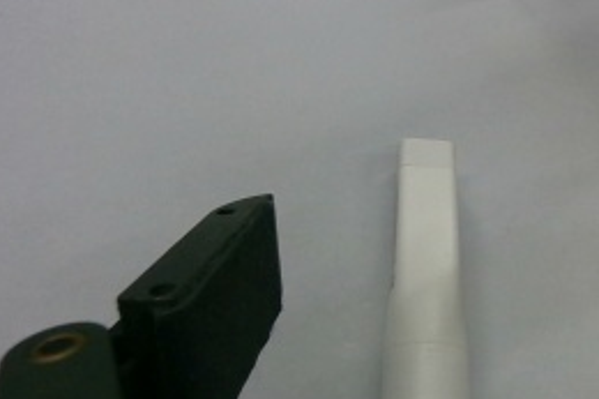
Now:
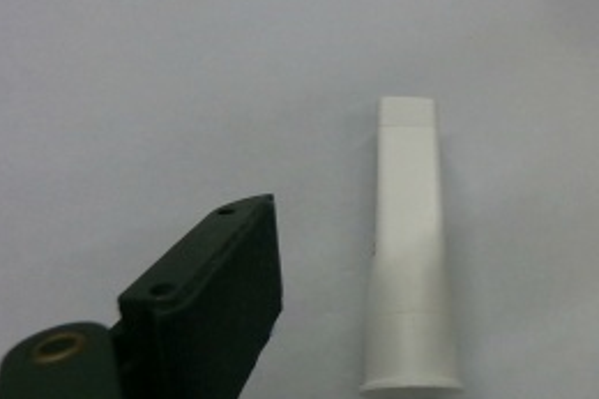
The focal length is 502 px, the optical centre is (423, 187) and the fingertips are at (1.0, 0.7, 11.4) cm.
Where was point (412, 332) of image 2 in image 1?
[428, 362]
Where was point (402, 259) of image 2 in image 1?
[419, 292]
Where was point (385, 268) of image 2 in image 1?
[403, 300]
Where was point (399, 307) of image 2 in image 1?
[416, 338]
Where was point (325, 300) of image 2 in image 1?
[344, 330]
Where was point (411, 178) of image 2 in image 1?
[429, 215]
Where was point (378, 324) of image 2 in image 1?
[395, 353]
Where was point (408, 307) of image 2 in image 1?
[425, 338]
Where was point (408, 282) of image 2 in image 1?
[425, 314]
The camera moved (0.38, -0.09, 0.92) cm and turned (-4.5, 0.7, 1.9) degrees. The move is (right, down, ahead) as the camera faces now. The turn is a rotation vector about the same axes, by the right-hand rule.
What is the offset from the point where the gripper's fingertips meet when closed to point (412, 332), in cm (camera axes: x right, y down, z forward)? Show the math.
Match in image 1: (428, 362)
Lens distortion: small
With the camera's turn undone = (428, 362) rotated by (4.5, -0.7, -1.9) degrees = (427, 319)
Parallax in x = 427 - 412 = 15 px
Pixels from centre = 427 - 423 = 4 px
Depth = (focal length * move right - pixels from centre * move ahead) / parallax = (502 * 0.38 - 4 * 0.92) / 15 = (190.76 - 3.68) / 15 = 187.08 / 15 = 12.5 cm
Right of the camera = (x - centre x) * depth / focal length = (412 - 423) * 12.5 / 502 = -0.3 cm
Down from the camera = (y - centre y) * depth / focal length = (332 - 187) * 12.5 / 502 = 3.6 cm
From the fingertips = (right, down, depth) - fingertips = (-0.3, 3.6, 12.5) - (1.0, 0.7, 11.4) = (-1.3, 2.9, 1.1) cm
Between the fingers? no
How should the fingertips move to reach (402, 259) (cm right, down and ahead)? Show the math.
Match in image 1: (419, 292)
Lens distortion: small
With the camera's turn undone = (419, 292) rotated by (4.5, -0.7, -1.9) degrees = (416, 252)
Parallax in x = 416 - 402 = 14 px
Pixels from centre = 416 - 423 = -7 px
Depth = (focal length * move right - pixels from centre * move ahead) / parallax = (502 * 0.38 - (-7) * 0.92) / 14 = (190.76 - (-6.44)) / 14 = 197.2 / 14 = 14.1 cm
Right of the camera = (x - centre x) * depth / focal length = (402 - 423) * 14.1 / 502 = -0.6 cm
Down from the camera = (y - centre y) * depth / focal length = (259 - 187) * 14.1 / 502 = 2.0 cm
From the fingertips = (right, down, depth) - fingertips = (-0.6, 2.0, 14.1) - (1.0, 0.7, 11.4) = (-1.6, 1.3, 2.7) cm
Between the fingers? no
